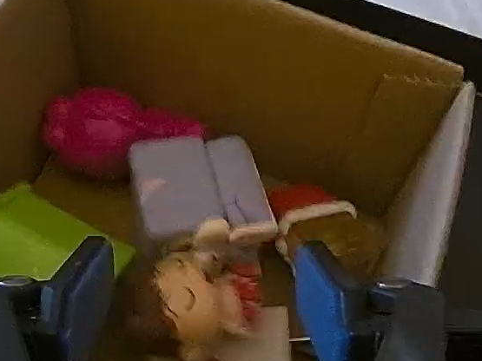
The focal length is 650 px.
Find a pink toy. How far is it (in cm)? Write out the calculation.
Pixel: (90, 129)
Opposite edges: (104, 180), (135, 100)
Size in pixels = sqrt((135 - 104)^2 + (180 - 100)^2) = 86 px
Physical size ≈ 3.1 cm
Distance = focal length * physical size / size in pixels = 650 * 3.1 / 86 = 23.4 cm
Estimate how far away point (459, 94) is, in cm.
18.7
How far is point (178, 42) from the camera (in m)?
0.224
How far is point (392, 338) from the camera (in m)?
0.077
